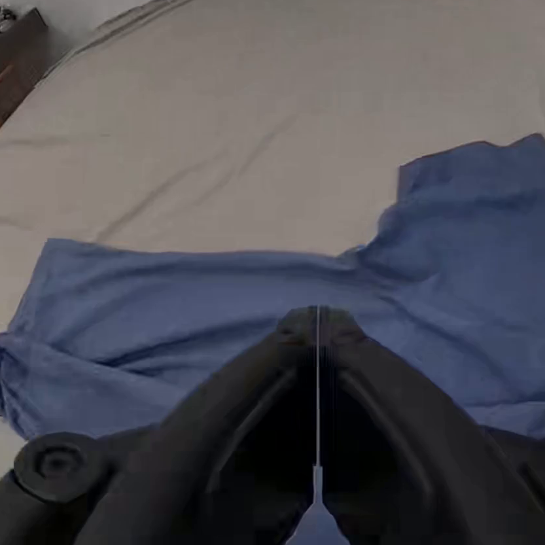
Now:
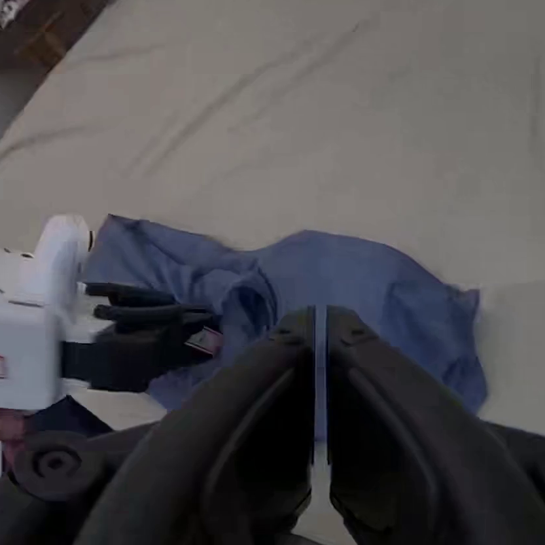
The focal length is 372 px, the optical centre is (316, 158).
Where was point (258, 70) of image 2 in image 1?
[175, 174]
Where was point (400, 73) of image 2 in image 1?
[315, 182]
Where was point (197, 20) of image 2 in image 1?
[122, 109]
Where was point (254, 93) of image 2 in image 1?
[171, 201]
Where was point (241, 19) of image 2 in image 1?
[162, 113]
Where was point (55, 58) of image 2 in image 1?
out of view
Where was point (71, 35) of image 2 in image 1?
[5, 107]
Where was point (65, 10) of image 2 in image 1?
out of view
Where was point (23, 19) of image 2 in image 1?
out of view
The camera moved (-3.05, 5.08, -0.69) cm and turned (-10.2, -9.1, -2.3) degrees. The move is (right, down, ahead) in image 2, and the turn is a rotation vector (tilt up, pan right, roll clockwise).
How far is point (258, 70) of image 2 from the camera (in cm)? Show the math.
Same point in image 1: (175, 174)
Lens distortion: too large to triangulate
Estimated depth ~ 51.5 cm
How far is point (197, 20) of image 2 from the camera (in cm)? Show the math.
Same point in image 1: (122, 109)
Lens distortion: too large to triangulate
Estimated depth ~ 73.0 cm
